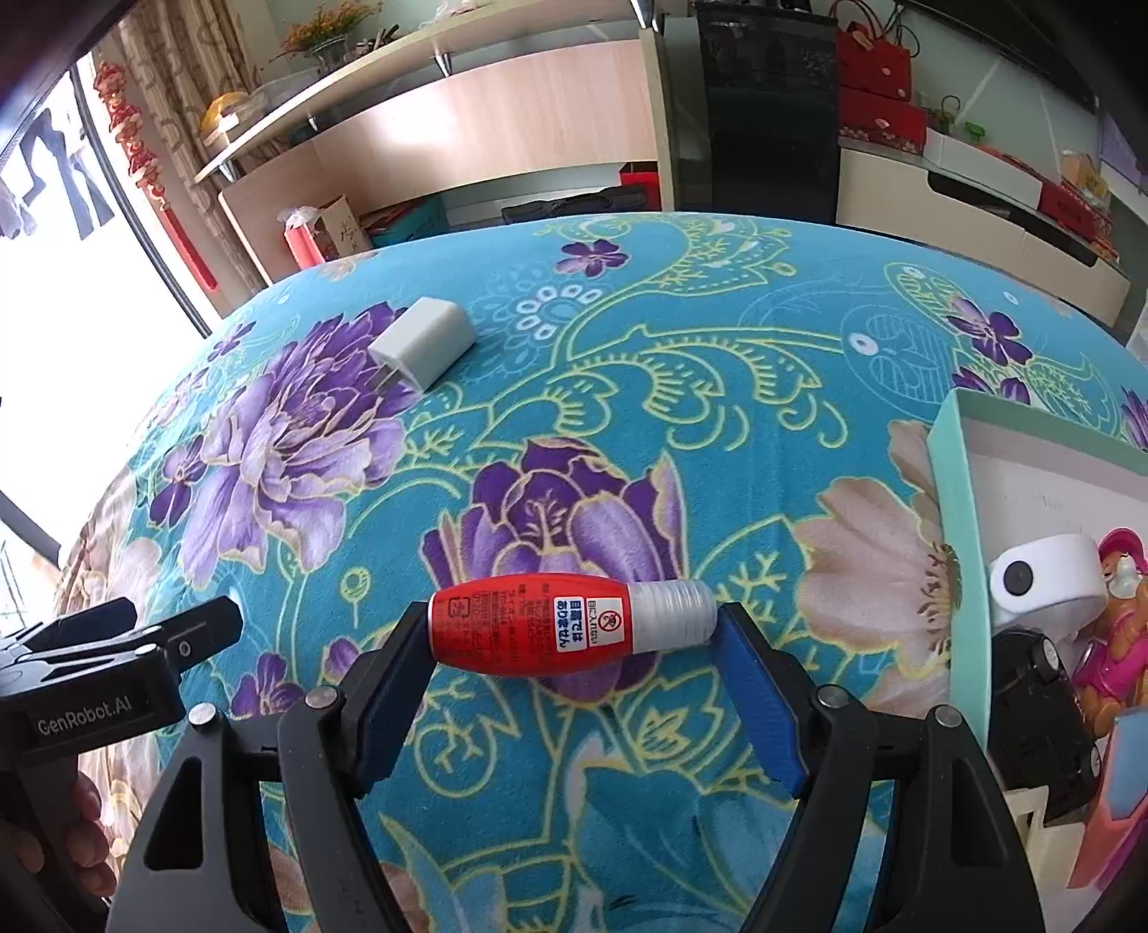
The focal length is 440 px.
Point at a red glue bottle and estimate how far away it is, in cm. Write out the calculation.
Pixel: (520, 623)
Edges: (572, 573), (572, 670)
Span in pixels = 670 - 573 = 97 px
True span ≈ 2.5 cm
Distance from the camera = focal length × true span / span in pixels = 440 × 2.5 / 97 = 11.3 cm
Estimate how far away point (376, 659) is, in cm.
8.6
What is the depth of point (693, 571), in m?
0.13
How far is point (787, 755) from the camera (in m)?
0.06
